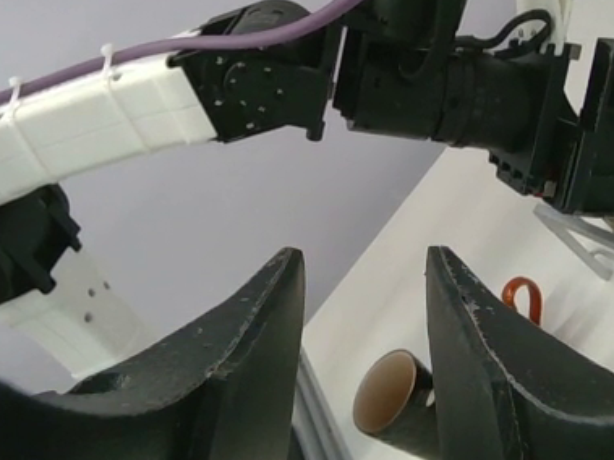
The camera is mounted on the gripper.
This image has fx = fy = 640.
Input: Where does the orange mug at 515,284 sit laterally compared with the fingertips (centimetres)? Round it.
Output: Maybe 11 cm right.
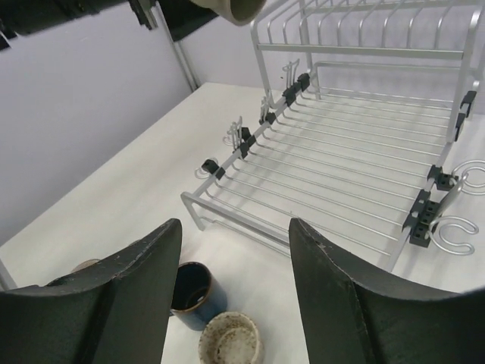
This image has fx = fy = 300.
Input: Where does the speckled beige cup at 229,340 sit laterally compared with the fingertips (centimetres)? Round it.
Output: Maybe 1 cm left.
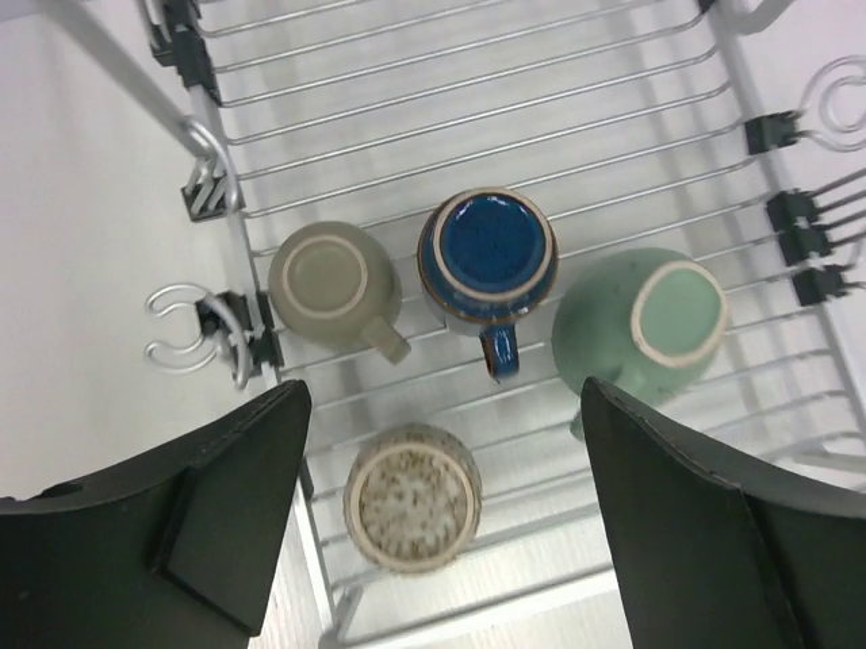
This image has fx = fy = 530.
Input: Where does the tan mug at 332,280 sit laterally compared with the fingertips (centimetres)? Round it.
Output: Maybe 5 cm left.
